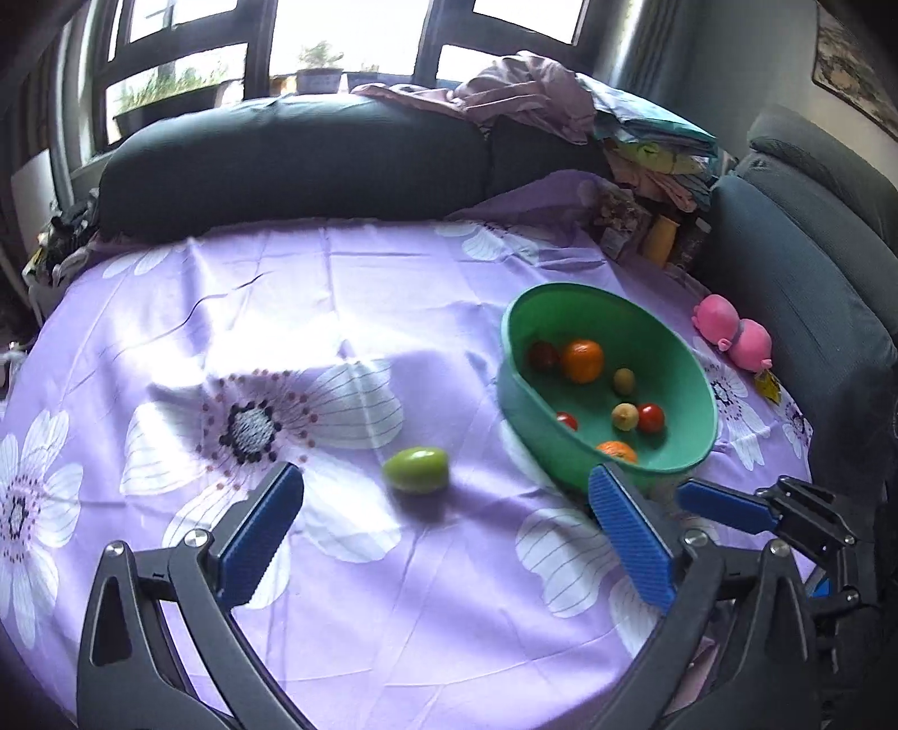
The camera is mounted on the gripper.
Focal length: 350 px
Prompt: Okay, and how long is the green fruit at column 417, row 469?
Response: Around 4.4 centimetres long.

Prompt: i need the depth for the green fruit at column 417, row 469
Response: Around 21.3 centimetres.

